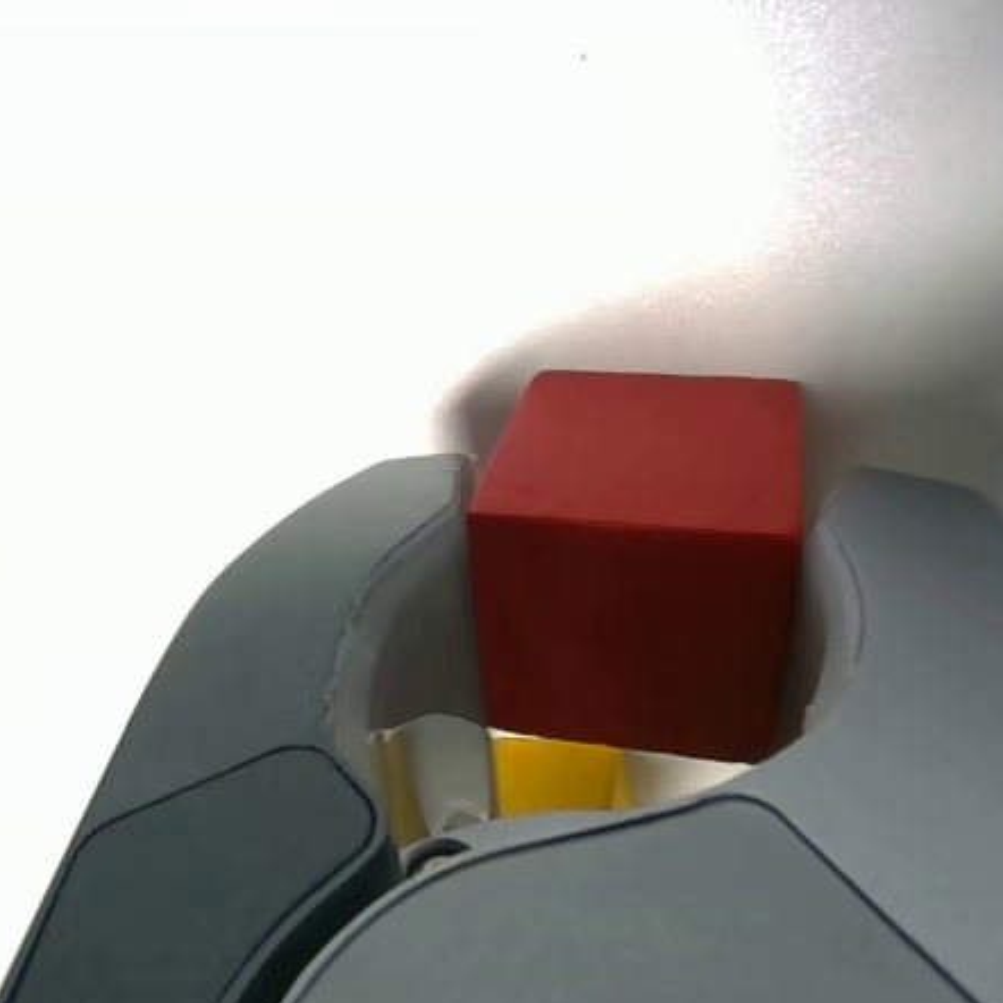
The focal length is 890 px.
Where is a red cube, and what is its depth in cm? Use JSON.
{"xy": [638, 500], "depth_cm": 10.6}
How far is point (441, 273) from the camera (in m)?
0.14
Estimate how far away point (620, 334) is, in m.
0.13
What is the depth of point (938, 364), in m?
0.12
